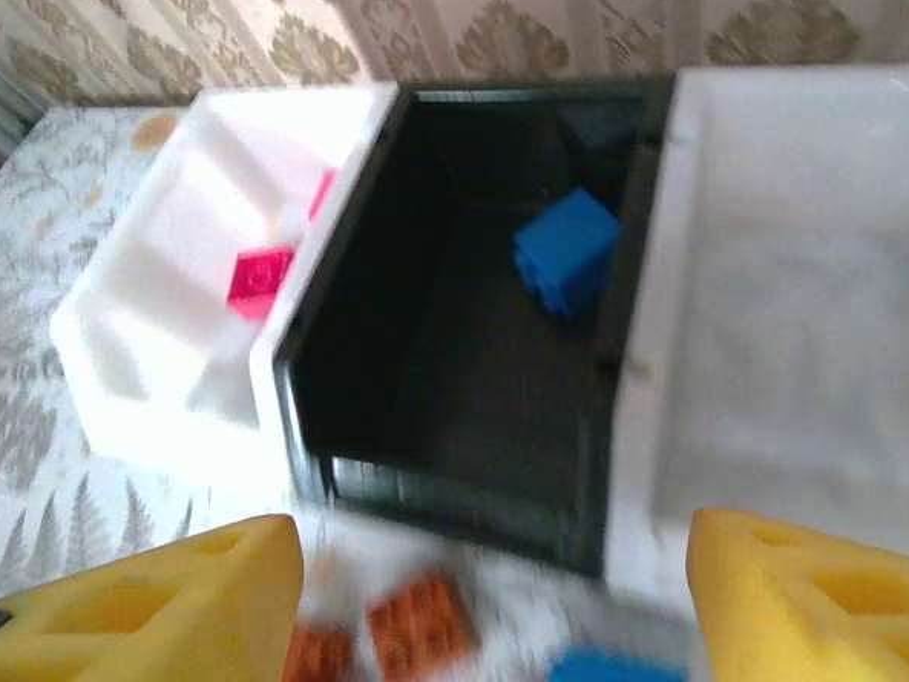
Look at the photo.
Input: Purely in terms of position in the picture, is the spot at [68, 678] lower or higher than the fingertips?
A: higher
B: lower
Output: B
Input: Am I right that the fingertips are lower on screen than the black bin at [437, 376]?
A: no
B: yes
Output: B
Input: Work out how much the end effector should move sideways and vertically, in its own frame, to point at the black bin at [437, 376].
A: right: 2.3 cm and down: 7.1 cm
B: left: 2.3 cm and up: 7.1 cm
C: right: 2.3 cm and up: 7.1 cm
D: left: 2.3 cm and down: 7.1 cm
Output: D
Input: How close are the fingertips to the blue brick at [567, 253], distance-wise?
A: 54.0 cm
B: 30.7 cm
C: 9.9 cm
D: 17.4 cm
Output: D
